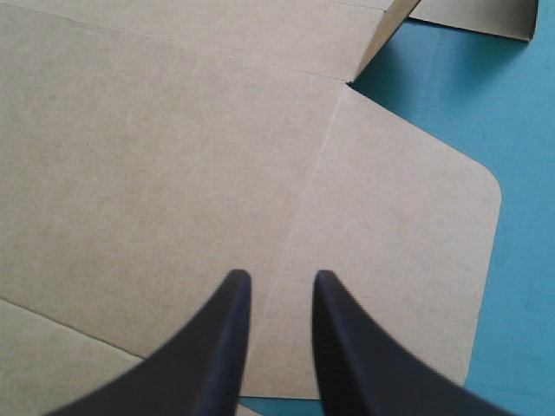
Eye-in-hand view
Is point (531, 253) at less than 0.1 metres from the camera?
no
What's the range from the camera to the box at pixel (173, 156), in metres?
0.267 metres
